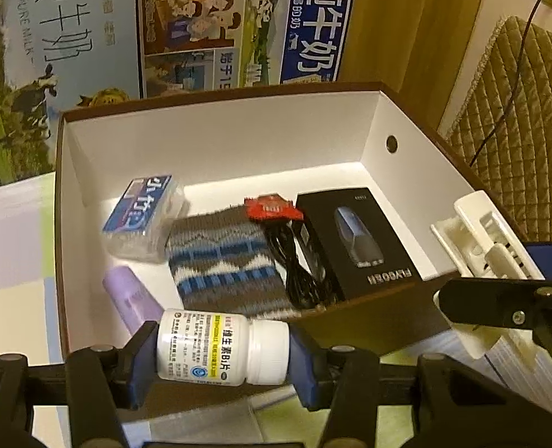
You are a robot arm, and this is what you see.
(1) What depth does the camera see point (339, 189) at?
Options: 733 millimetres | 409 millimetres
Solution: 409 millimetres
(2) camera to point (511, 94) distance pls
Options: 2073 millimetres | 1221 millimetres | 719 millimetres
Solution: 719 millimetres
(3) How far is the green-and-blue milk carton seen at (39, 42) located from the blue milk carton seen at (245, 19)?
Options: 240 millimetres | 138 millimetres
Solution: 240 millimetres
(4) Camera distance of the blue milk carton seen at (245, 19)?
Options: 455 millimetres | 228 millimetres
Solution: 455 millimetres
